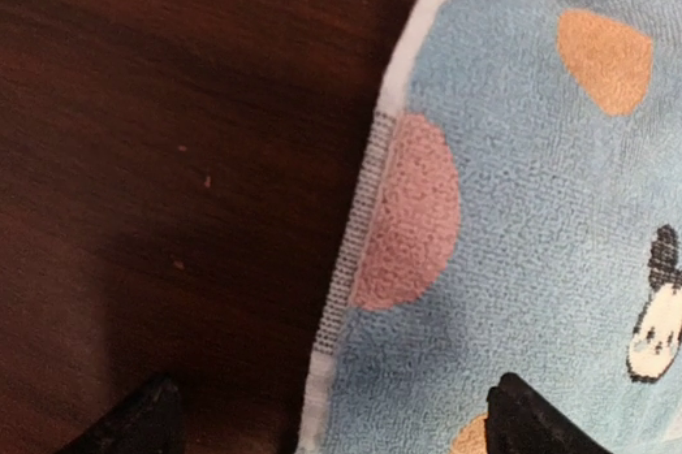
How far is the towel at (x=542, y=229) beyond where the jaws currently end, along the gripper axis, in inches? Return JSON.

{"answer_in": 1.2}

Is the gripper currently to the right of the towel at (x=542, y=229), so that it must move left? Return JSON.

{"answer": false}

